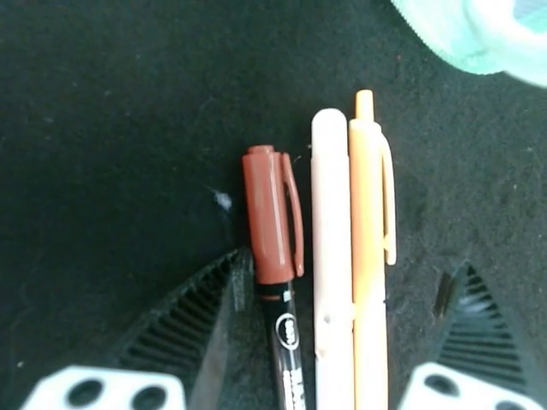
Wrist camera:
From this vantage point, how far off is the spot at pixel column 136, row 90?
A) 11.5 cm
B) 40.3 cm
C) 75.4 cm
D) 21.6 cm
A) 11.5 cm

How much distance separates the camera from the spot at pixel column 480, row 175?
A) 29.3 cm
B) 15.9 cm
B) 15.9 cm

Tell me how far it is between the spot at pixel column 136, row 90 and the spot at pixel column 382, row 147.
A) 8.2 cm
B) 16.0 cm
A) 8.2 cm

The spot at pixel column 480, row 175 from the spot at pixel column 204, row 313, distance?
A) 7.1 cm
B) 12.5 cm
C) 4.0 cm
B) 12.5 cm

What's the depth to the spot at pixel column 382, row 147?
A) 7.5 cm
B) 13.6 cm
B) 13.6 cm

How far is the spot at pixel column 490, row 213 from me, looking through this camera?
A) 3.9 cm
B) 7.9 cm
C) 32.6 cm
D) 16.0 cm
D) 16.0 cm

What's the range from the camera to the spot at pixel column 204, row 313?
A) 5.6 cm
B) 9.7 cm
C) 16.8 cm
B) 9.7 cm

